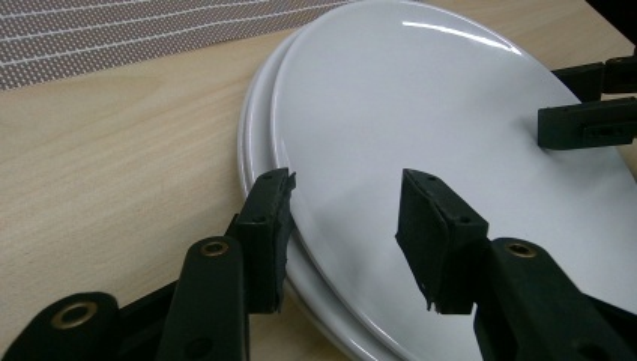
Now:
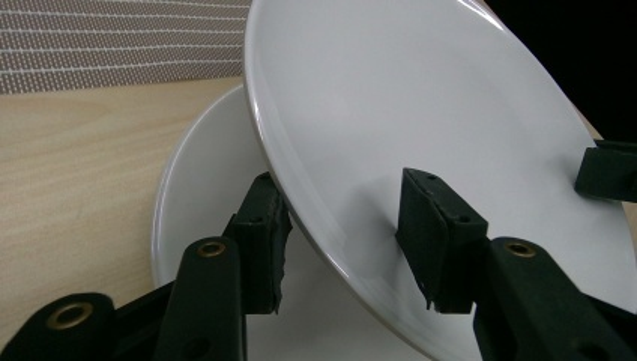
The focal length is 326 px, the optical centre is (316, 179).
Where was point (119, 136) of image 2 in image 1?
[178, 106]
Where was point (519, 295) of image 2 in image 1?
on the gripper
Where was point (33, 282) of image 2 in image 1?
[140, 259]
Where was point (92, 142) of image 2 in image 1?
[154, 116]
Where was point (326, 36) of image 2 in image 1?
out of view
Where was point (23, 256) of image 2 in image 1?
[123, 236]
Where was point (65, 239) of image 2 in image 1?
[156, 215]
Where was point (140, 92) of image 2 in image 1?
[186, 59]
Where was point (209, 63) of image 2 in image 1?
[245, 22]
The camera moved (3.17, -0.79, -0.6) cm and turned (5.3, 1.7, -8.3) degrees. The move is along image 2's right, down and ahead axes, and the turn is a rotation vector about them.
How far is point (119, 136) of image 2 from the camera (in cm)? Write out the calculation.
Match in image 1: (178, 106)
Lens distortion: small
Without the rotation = (178, 106) rotated by (-5.3, -1.7, 8.3) degrees = (179, 117)
Shift in x = 179 - 119 = 60 px
Pixels from centre = 179 - 316 = -137 px
Depth = (focal length * move right - pixels from centre * move ahead) / shift = (326 * 3.17 - (-137) * (-0.6)) / 60 = (1033.42 - 82.2) / 60 = 951.22 / 60 = 15.9 cm
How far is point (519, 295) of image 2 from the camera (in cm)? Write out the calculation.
Match in image 1: it moves with the camera, so can't triangulate
Estimated depth: about 5.6 cm
